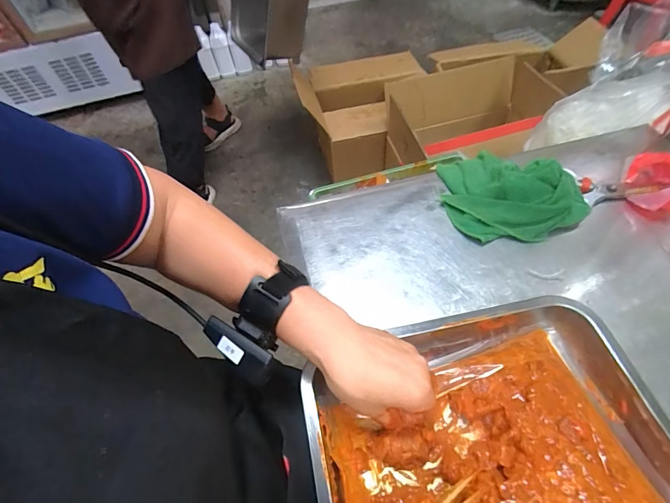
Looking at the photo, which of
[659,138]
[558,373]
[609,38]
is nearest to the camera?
[558,373]

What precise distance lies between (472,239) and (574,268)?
0.118 metres

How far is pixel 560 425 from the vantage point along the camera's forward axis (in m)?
0.313

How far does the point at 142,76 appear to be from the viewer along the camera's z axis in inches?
43.86

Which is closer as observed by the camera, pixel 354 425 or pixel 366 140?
pixel 354 425

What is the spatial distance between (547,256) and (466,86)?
948 mm

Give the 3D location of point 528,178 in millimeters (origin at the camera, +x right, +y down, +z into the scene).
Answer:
(237, -89, 446)

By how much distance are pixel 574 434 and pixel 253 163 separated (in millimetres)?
1530

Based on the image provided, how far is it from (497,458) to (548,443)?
44 millimetres

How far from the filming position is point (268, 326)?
29.8 centimetres

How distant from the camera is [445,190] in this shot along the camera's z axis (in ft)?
1.691

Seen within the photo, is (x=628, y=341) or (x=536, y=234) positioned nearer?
(x=628, y=341)

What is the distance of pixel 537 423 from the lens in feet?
1.036

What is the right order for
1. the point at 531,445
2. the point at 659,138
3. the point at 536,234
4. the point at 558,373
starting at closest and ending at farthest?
1. the point at 531,445
2. the point at 558,373
3. the point at 536,234
4. the point at 659,138

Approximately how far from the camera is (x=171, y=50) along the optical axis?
1085 millimetres

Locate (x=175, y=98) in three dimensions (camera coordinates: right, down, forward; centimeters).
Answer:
(-51.5, -49.4, 117.4)

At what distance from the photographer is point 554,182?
43.4 centimetres

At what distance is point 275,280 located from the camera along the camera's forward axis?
0.297 meters

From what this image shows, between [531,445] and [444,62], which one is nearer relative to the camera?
[531,445]

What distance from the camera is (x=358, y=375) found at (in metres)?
0.285

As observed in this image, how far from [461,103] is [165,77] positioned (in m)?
0.957

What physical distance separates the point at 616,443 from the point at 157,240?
42.1 cm

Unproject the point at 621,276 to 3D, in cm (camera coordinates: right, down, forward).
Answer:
(33.4, 2.9, 42.5)
